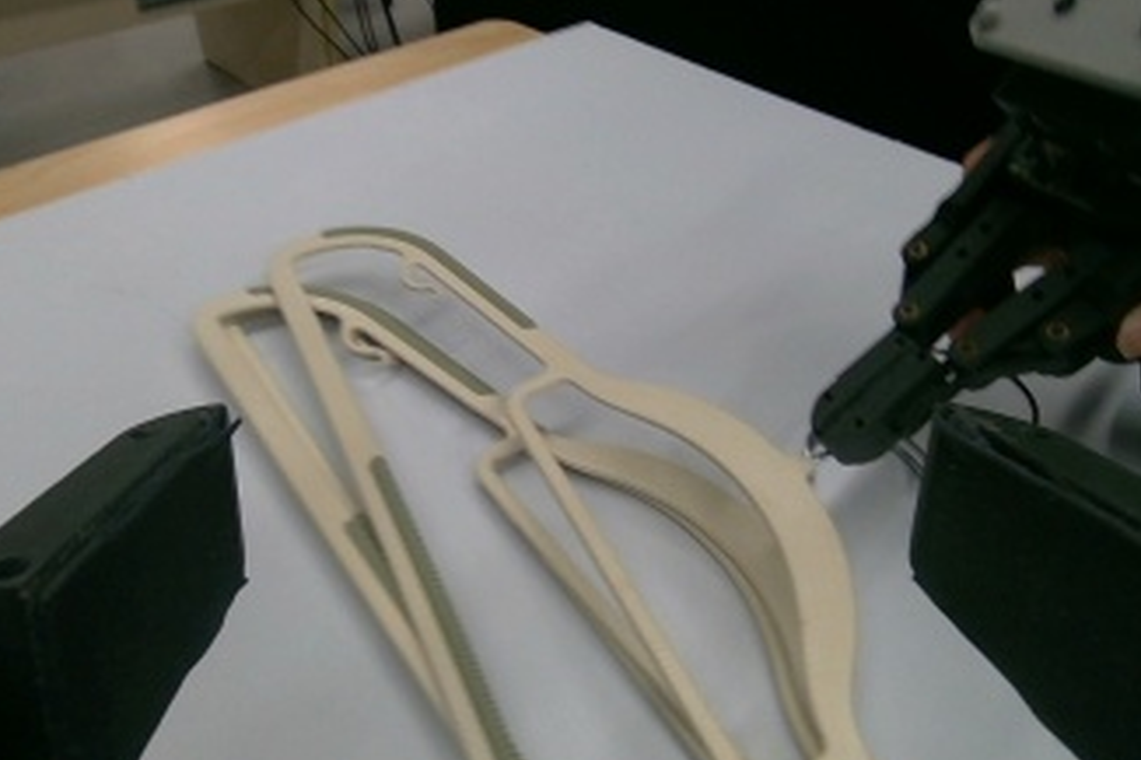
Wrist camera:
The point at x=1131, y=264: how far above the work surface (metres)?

Its height is 0.110 m.

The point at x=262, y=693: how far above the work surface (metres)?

Its height is 0.000 m.

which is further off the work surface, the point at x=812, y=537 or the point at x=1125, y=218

The point at x=1125, y=218 is higher.

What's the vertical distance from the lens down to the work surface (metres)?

It's 0.223 m up.

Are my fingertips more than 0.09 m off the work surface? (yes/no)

Yes

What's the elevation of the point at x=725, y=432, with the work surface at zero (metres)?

It's 0.036 m up.

